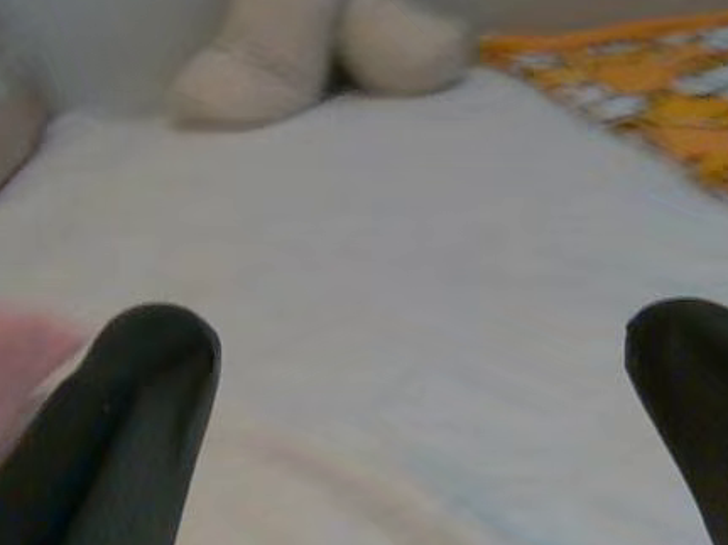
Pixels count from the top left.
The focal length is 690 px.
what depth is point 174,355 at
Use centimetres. roughly 8.8 cm
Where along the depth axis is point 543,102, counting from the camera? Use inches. roughly 37.2 in
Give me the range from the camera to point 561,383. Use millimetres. roughly 440 mm
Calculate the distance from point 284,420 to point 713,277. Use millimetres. roughly 345 mm
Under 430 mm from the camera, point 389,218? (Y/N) N
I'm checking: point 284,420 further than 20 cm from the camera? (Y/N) Y
